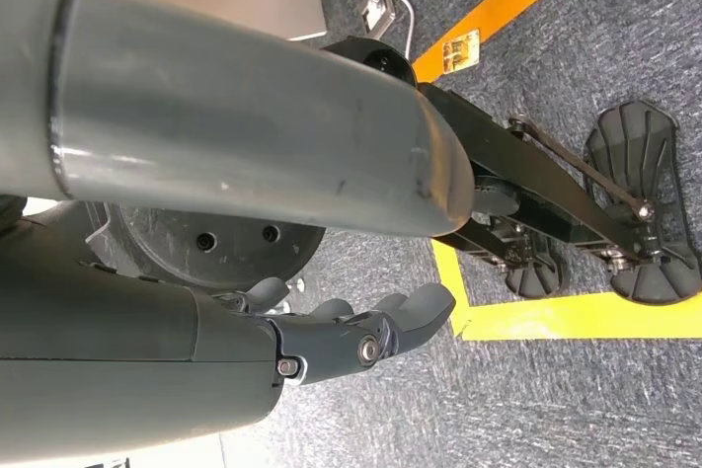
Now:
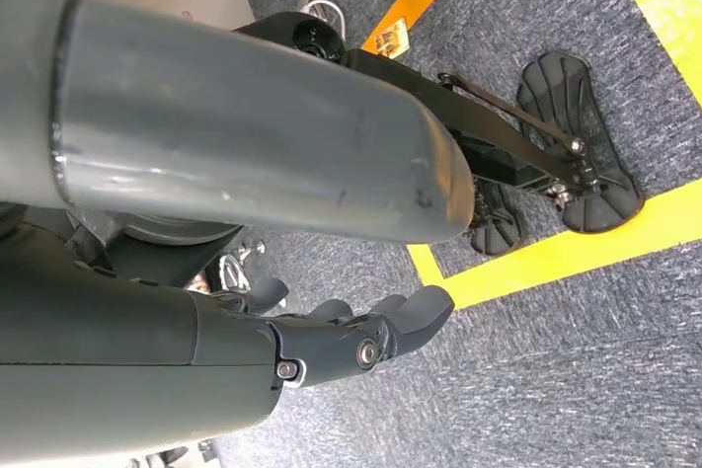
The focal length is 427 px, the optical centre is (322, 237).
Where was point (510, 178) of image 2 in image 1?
[565, 234]
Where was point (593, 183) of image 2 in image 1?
[655, 253]
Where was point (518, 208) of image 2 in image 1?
[564, 256]
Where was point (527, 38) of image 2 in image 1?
[612, 79]
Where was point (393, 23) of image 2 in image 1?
[466, 32]
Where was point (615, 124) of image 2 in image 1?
[693, 194]
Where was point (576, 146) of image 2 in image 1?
[644, 213]
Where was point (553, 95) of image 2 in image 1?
[629, 149]
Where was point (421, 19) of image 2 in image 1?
[497, 34]
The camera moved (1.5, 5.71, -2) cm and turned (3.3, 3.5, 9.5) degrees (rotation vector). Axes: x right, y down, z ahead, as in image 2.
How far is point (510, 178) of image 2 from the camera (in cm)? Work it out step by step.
Same point in image 1: (565, 234)
Lens distortion: small
Without the rotation = (565, 234) rotated by (-3.3, -3.5, -9.5) degrees = (530, 222)
Parallax in y = 222 - 178 = 44 px
Pixels from centre = 222 - 237 = -15 px
Depth = (focal length * move down - pixels from centre * move ahead) / parallax = (427 * 5.71 - (-15) * (-2)) / 44 = (2438.17 - 30) / 44 = 2408.17 / 44 = 54.7 cm
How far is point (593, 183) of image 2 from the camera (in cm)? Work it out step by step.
Same point in image 1: (655, 253)
Lens distortion: small
Without the rotation = (655, 253) rotated by (-3.3, -3.5, -9.5) degrees = (615, 226)
Parallax in y = 226 - 183 = 43 px
Pixels from centre = 226 - 237 = -11 px
Depth = (focal length * move down - pixels from centre * move ahead) / parallax = (427 * 5.71 - (-11) * (-2)) / 43 = (2438.17 - 22) / 43 = 2416.17 / 43 = 56.2 cm
